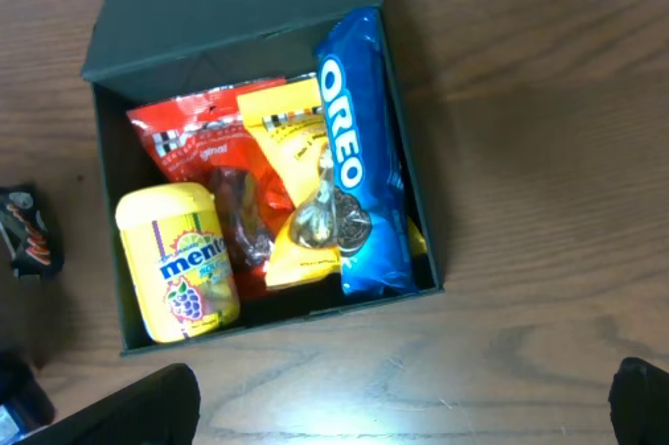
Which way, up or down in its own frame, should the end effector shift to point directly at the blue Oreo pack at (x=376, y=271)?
down
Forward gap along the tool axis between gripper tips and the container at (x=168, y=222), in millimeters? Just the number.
155
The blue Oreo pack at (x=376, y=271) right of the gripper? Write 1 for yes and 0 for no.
0
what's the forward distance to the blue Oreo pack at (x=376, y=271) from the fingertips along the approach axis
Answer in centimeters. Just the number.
13.7
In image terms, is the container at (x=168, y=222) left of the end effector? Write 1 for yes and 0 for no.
1
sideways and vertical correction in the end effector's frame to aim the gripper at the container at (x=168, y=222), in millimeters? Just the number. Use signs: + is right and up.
[-135, -24]
